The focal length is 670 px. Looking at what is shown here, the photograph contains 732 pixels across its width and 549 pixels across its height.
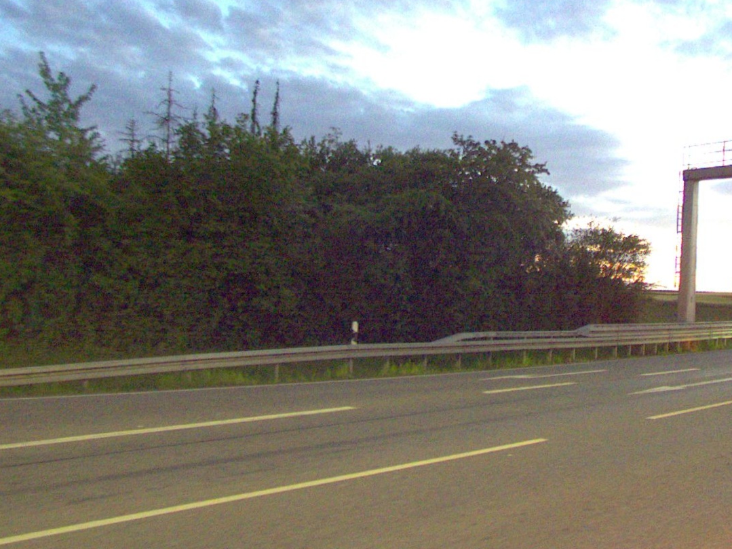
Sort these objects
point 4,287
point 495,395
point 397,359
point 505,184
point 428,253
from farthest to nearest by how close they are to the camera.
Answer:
point 505,184 → point 428,253 → point 397,359 → point 4,287 → point 495,395

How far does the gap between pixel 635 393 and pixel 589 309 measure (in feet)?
56.7

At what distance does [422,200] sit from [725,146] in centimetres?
1499

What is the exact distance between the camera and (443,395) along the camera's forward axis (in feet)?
38.7

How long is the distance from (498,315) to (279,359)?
11851mm

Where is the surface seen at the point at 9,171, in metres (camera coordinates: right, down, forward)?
(-8.48, -2.35, 16.66)

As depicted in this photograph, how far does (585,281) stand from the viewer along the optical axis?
2829cm

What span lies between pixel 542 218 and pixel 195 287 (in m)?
13.0

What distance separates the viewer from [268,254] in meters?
19.5

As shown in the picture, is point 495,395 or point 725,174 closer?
point 495,395

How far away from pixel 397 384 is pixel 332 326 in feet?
23.9

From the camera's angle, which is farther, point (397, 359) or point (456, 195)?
point (456, 195)

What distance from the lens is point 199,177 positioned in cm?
1925

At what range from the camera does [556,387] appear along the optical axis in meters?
12.9

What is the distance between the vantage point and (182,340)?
1770 centimetres

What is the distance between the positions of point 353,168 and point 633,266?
13.7 meters

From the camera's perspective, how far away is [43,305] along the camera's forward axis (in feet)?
57.3

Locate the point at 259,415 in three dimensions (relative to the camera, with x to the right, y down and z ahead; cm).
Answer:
(-150, 193, 956)

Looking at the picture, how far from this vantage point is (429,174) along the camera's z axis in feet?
77.7

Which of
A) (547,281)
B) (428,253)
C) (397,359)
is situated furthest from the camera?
(547,281)

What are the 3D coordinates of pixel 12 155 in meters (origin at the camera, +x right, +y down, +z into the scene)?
(-8.99, -2.90, 17.83)

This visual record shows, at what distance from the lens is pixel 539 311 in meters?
26.4

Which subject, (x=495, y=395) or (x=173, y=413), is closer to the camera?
(x=173, y=413)
